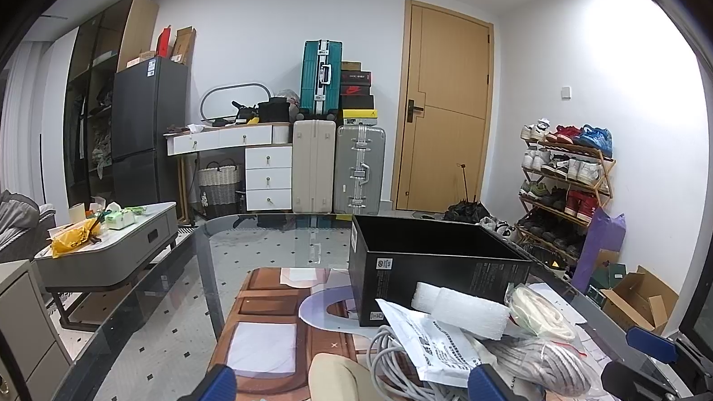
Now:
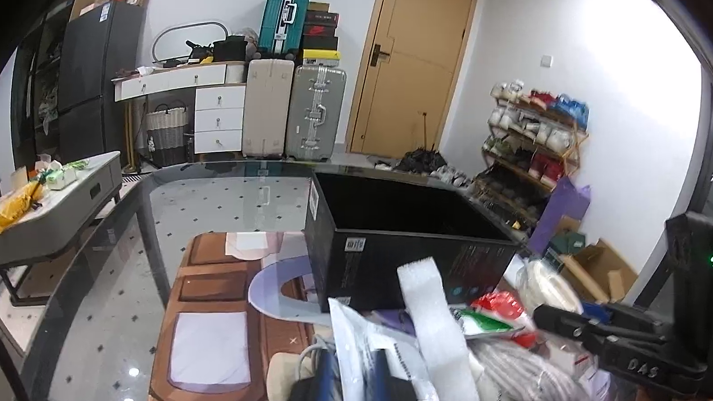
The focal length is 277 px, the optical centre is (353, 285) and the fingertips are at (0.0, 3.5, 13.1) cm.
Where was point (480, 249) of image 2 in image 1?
[495, 266]
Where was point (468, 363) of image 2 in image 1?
[482, 353]
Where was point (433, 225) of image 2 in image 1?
[455, 251]
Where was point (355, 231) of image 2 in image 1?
[384, 252]
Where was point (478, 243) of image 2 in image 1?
[491, 261]
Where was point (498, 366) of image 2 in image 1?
[509, 355]
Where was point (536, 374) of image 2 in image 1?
[538, 349]
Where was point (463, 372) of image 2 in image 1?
[475, 357]
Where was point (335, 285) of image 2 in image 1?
[369, 298]
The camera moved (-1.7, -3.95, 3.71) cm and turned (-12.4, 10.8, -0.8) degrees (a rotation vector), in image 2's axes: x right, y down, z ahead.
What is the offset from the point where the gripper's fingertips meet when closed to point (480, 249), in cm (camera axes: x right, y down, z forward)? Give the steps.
In image 1: (495, 266)
Lens distortion: too large to triangulate
Depth by eye ≈ 21.3 cm
Right of the camera ≈ 10.6 cm
Down from the camera ≈ -3.0 cm
From the fingertips = (right, down, depth) − fingertips = (10.6, -3.0, 21.3) − (0.0, 3.5, 13.1) = (10.6, -6.5, 8.2) cm
Between the fingers? no
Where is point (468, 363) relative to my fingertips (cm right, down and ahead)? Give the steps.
In image 1: (482, 353)
Lens distortion: large, but it has little effect on this depth
Corrected for the turn = (482, 353) rotated by (12.4, -10.8, 0.8) degrees = (420, 291)
Parallax in y = 291 − 363 = -72 px
Pixels from centre = 291 − 285 = 6 px
Depth = (focal length × move down − pixels from centre × move ahead) / parallax = (277 × (-3.95) − 6 × 3.71) / (-72) = (-1094.15 − 22.26) / (-72) = -1116.41 / (-72) = 15.5 cm
Right of the camera ≈ 7.0 cm
Down from the camera ≈ 4.7 cm
From the fingertips = (right, down, depth) − fingertips = (7.0, 4.7, 15.5) − (0.0, 3.5, 13.1) = (7.0, 1.2, 2.4) cm
Between the fingers? no
